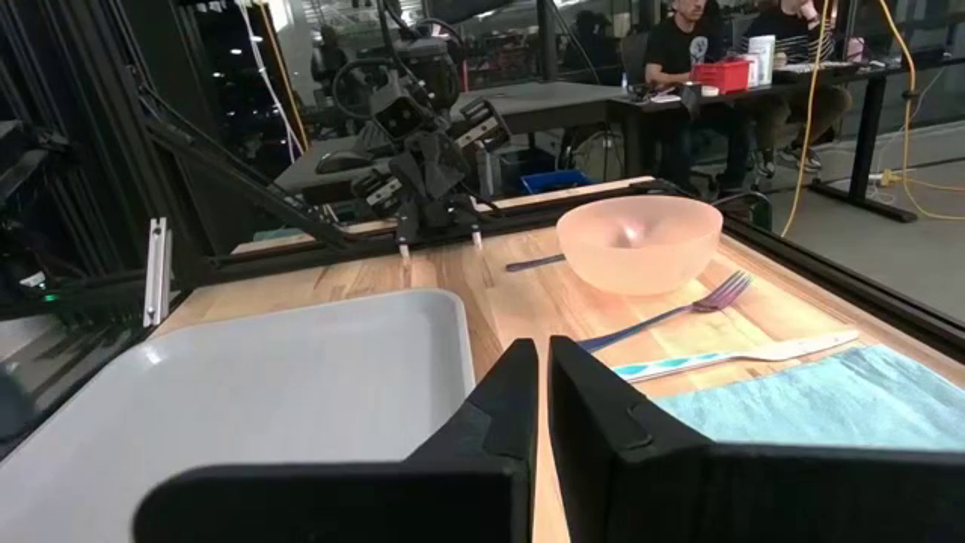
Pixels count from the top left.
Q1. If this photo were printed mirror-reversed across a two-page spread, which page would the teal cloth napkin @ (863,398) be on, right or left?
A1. left

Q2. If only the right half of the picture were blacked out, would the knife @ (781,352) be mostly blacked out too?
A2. yes

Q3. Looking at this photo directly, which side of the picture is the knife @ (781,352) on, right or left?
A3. right

